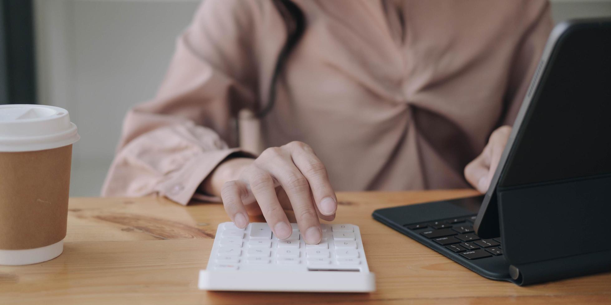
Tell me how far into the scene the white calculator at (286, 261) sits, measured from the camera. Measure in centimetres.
approx. 44.6 centimetres
